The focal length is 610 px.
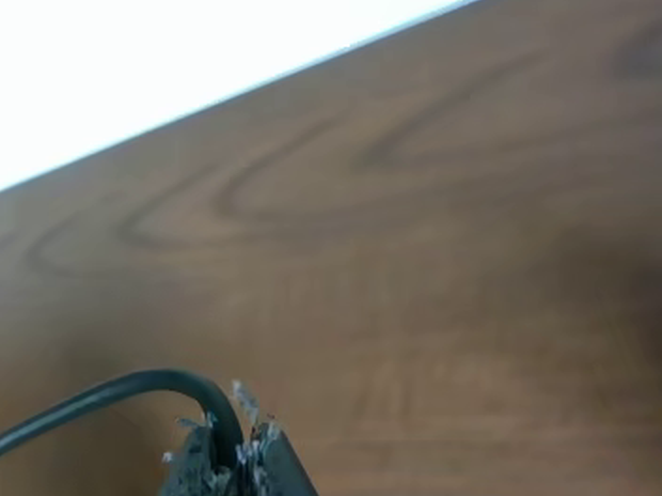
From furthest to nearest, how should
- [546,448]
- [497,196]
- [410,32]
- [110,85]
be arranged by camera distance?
[110,85] → [410,32] → [497,196] → [546,448]

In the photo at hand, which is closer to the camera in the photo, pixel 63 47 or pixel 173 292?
pixel 173 292

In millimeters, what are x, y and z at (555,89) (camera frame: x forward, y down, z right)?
(338, -81, 112)

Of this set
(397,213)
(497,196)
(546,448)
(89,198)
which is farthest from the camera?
(89,198)

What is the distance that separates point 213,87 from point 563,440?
34.4cm

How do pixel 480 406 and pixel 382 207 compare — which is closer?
pixel 480 406

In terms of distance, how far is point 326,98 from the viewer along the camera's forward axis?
417 mm

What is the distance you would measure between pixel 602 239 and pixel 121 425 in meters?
0.271

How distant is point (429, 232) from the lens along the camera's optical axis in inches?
12.82

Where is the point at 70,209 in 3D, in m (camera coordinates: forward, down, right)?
(0.500, -0.034, -0.225)

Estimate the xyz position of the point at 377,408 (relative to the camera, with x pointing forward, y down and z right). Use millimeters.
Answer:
(287, 74, 20)

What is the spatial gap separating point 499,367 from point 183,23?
306 mm

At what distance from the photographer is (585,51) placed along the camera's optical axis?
34.2 cm

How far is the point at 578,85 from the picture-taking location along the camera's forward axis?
0.333m

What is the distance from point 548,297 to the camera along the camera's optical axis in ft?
0.923

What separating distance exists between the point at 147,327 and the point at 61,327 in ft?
0.295

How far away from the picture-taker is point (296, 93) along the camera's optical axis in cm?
43.7

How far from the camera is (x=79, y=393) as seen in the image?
0.375 metres

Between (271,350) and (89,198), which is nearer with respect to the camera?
(271,350)

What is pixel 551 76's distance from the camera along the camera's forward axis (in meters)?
0.343

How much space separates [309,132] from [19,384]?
274 mm

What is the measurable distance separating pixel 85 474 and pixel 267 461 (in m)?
0.312

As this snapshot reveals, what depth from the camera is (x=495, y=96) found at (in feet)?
1.157
